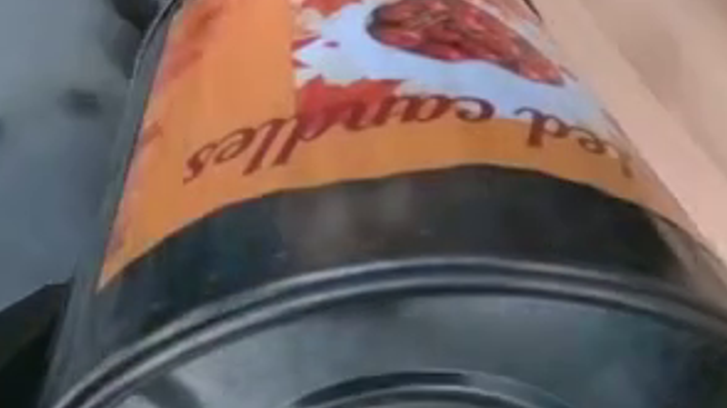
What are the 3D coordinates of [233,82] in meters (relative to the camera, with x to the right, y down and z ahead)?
(-0.015, -0.014, 0.091)

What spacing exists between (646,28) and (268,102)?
0.244 metres

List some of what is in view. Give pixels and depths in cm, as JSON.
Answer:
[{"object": "orange label", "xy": [377, 147], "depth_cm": 7.5}]

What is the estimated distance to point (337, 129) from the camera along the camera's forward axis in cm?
7.8

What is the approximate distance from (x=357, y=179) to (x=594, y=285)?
2.2cm

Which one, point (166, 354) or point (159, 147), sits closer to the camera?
point (166, 354)

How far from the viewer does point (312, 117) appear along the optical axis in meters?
0.080

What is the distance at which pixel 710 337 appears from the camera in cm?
6.9

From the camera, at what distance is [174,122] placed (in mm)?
91

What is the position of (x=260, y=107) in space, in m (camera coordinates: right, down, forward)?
(-0.011, -0.010, 0.084)

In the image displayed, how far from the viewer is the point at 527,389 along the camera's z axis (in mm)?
71

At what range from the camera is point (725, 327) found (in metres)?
0.069

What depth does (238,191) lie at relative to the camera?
0.075m

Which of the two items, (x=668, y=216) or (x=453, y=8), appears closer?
(x=668, y=216)

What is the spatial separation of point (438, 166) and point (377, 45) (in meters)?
0.023

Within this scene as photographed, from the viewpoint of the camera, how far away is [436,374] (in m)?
0.069

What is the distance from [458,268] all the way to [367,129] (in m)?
0.020
